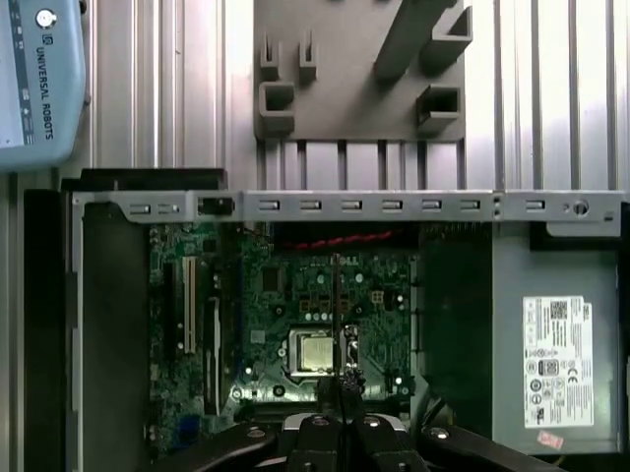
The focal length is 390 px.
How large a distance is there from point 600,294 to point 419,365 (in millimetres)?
178

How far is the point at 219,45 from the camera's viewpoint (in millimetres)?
377

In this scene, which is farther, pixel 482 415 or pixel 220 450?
pixel 482 415

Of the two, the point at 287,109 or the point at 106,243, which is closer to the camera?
the point at 106,243

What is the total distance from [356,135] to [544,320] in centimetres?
23.0

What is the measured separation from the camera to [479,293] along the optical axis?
247 mm

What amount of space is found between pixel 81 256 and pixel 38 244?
2.1 centimetres

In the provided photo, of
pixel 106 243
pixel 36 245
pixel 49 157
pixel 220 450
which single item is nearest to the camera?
pixel 220 450

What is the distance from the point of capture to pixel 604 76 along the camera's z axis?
1.290 ft

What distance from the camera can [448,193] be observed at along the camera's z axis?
213 mm

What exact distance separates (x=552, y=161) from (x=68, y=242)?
42.2cm

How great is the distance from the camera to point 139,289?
34.0 cm

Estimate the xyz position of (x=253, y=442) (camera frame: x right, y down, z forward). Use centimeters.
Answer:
(-1.5, 5.0, 9.6)

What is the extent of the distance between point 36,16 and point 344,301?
0.366 meters

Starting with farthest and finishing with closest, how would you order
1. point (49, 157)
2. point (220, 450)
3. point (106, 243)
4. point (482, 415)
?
point (49, 157) > point (106, 243) > point (482, 415) > point (220, 450)

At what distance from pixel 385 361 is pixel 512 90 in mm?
297

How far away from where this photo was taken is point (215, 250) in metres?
0.361

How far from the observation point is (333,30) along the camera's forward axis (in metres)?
0.376

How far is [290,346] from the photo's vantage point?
35.9cm

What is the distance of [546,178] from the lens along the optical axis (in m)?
0.389

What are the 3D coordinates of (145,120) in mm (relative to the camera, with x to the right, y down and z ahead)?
(-162, -117, 374)

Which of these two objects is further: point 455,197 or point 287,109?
point 287,109

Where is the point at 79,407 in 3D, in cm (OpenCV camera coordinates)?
(-12.8, 9.1, 21.0)
